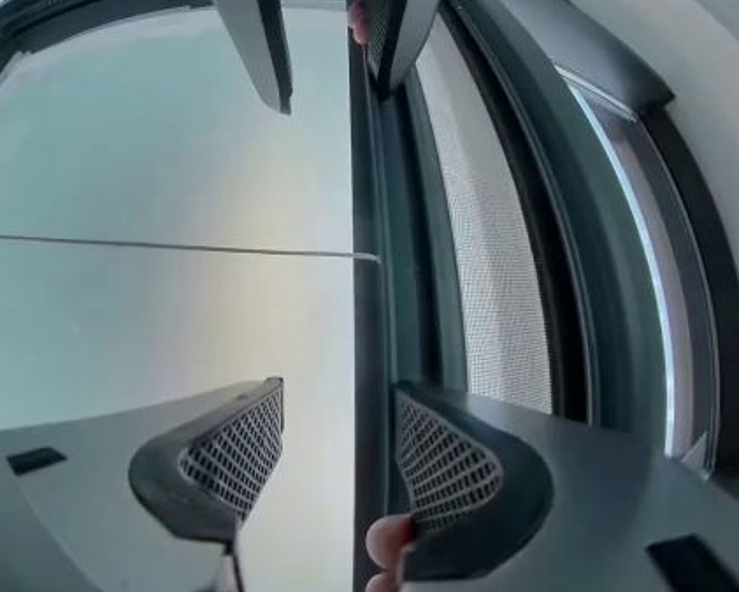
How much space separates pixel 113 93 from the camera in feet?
0.527

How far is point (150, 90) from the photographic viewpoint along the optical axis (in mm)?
173

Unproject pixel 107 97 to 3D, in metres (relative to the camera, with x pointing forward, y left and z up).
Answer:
(0.159, 0.290, 0.212)

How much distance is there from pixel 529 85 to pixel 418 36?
9.0 cm

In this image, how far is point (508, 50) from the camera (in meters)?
0.137

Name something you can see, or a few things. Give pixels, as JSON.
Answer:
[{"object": "bar", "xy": [374, 296]}]

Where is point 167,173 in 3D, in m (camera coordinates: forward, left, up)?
(0.161, 0.162, 0.095)

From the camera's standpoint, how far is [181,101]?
179mm

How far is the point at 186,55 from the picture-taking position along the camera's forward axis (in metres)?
0.187

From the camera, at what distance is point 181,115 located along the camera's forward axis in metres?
0.177

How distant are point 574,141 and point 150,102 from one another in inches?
14.45

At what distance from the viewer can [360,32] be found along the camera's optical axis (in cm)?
11.4

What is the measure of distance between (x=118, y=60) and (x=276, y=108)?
0.323 metres

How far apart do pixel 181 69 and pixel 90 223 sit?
0.204 metres

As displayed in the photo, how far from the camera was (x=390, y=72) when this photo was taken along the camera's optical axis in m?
0.115
